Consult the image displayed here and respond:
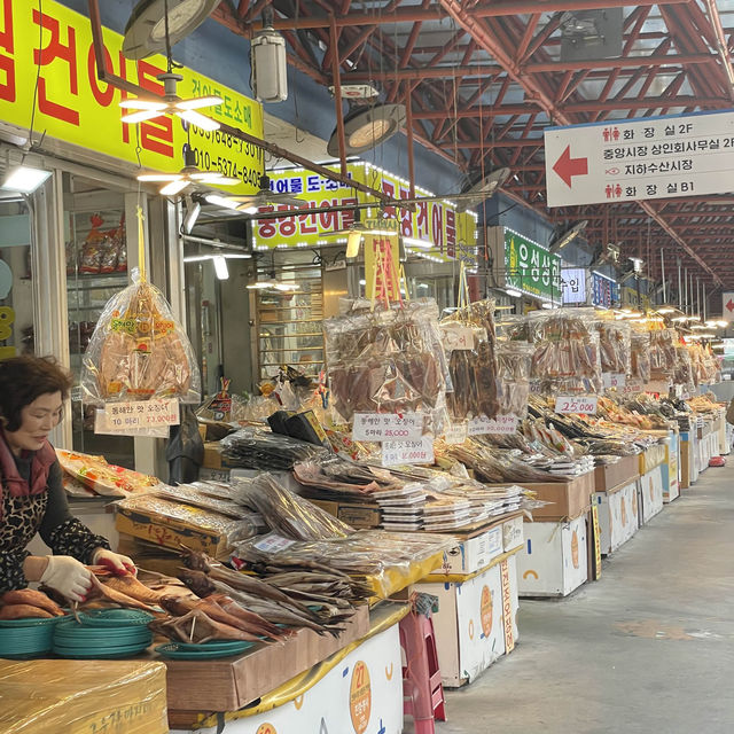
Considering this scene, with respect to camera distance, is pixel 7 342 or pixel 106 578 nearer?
pixel 106 578

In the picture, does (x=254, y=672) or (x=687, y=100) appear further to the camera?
(x=687, y=100)

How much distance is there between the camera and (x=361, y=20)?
9734 mm

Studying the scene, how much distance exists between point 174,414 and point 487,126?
40.5 feet

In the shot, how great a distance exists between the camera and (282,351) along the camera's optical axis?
1301 centimetres

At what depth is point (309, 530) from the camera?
450 centimetres

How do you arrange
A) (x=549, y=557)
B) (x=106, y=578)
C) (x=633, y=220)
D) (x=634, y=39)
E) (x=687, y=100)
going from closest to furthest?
(x=106, y=578) < (x=549, y=557) < (x=634, y=39) < (x=687, y=100) < (x=633, y=220)

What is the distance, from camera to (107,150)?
6.47 m

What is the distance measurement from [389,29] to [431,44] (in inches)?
30.5

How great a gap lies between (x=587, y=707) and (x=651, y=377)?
8737 mm

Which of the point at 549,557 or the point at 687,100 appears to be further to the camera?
the point at 687,100

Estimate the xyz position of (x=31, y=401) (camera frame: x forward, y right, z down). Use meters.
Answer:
(3.33, -1.10, 0.11)

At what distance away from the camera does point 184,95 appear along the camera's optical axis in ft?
24.0

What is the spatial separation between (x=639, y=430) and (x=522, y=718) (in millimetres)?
9007

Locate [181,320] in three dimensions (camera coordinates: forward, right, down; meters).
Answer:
(7.82, -1.42, -0.36)

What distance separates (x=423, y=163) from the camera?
1534cm

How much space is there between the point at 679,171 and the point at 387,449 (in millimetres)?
4769

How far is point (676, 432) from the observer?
15.6 m

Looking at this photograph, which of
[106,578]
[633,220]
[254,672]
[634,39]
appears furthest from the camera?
[633,220]

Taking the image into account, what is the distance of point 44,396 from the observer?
132 inches

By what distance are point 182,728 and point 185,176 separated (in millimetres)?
3561

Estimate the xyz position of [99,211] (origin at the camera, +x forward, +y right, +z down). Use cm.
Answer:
(767, -201, -117)

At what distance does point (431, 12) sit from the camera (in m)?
9.76
